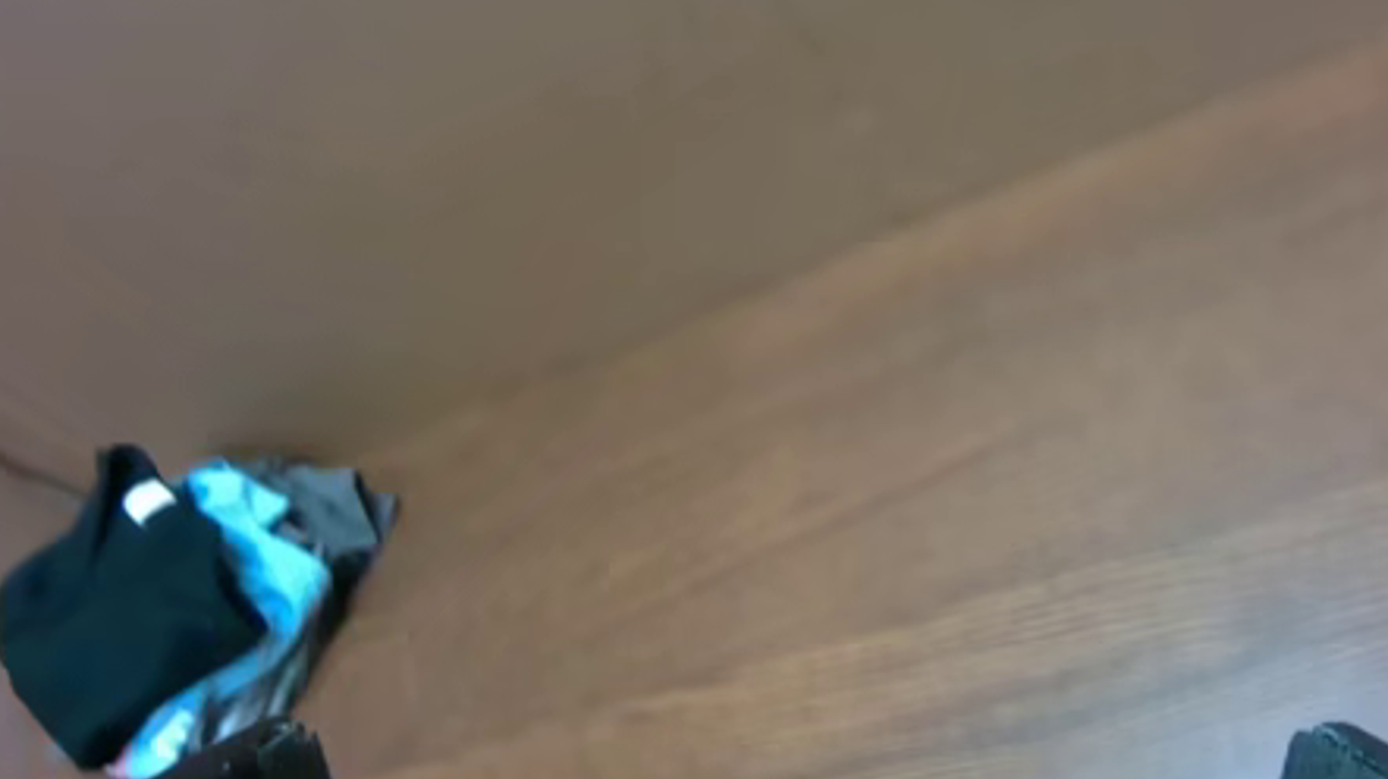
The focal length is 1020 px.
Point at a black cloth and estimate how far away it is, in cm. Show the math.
Position in the image: (124, 610)
Endpoints: (14, 682), (209, 523)
Span in the image = √((209 − 14)² + (682 − 523)²) = 252 px
Physical span ≈ 19.0 cm
Depth = focal length × physical span ÷ span in the image = 1020 × 19.0 ÷ 252 = 76.9 cm
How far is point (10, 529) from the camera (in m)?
1.027
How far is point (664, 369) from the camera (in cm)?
88.7
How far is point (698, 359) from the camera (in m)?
0.872
